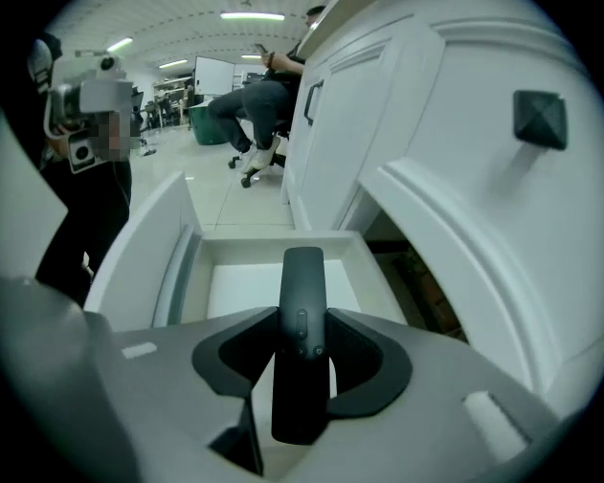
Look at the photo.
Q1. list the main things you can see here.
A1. gripper, black handheld object, open drawer, white cabinet, people, ceiling lights

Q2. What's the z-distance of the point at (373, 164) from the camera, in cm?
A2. The depth of the point at (373, 164) is 14.2 centimeters.

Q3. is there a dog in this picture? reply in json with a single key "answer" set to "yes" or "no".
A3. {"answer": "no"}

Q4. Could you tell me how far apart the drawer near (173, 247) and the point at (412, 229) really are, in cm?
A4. The distance separating the drawer near (173, 247) and the point at (412, 229) is roughly 21.8 centimeters.

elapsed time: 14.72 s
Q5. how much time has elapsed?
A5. 14.72 s have elapsed.

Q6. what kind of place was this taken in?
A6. an indoor workspace or lab

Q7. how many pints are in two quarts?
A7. there are four pints in two quarts.

